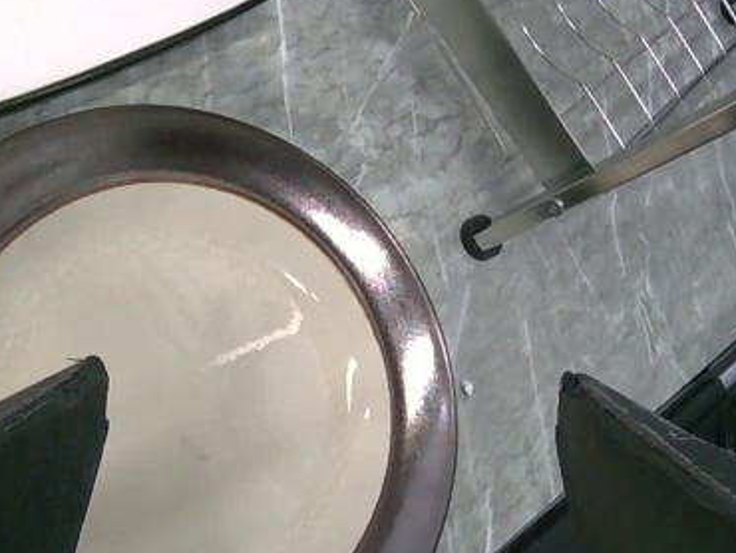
Query: Could you tell me how far apart the point at (635, 484) and the point at (321, 520) really are?
Result: Somewhere around 8.9 inches.
Query: Roughly how far is the point at (237, 528) from the point at (66, 106) in the actual scene?
Result: Approximately 7.0 inches.
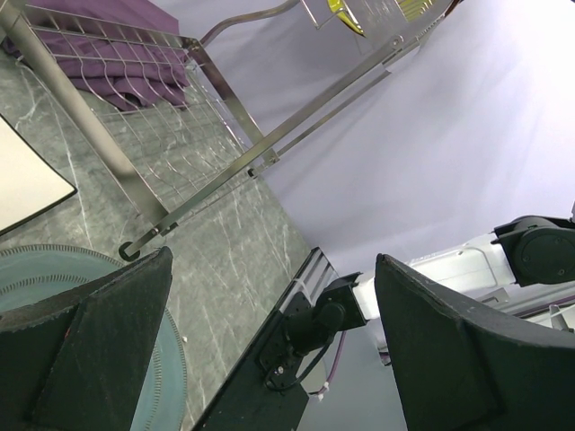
Query: Could you tell me how far apart the point at (104, 106) and the point at (157, 365) really are?
Result: Somewhere around 14.3 inches.
Query: Roughly how far is the point at (363, 245) from the point at (517, 26) in the actual scene?
Result: Approximately 19.3 inches.
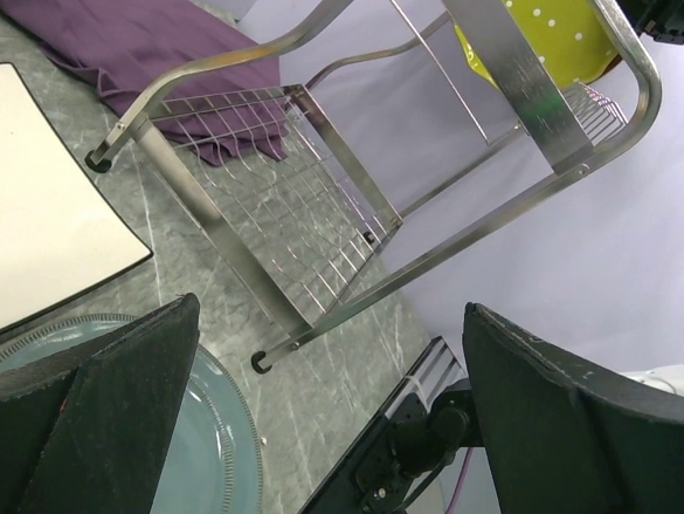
Query: Could you tell me how far apart the point at (419, 362) and the point at (42, 223) really are?
Result: Somewhere around 21.7 inches.
Query: Roughly how far is the point at (320, 438) from the point at (306, 244) in the actual scene?
Result: Approximately 10.6 inches.
